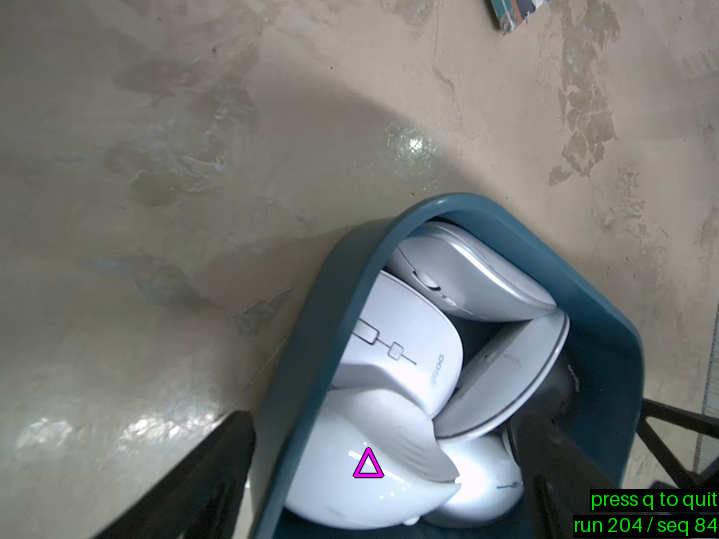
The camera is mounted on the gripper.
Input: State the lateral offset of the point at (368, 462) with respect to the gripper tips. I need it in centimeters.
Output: 0.8 centimetres left or so.
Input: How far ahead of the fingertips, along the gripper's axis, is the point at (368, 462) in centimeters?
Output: 0.8 centimetres.
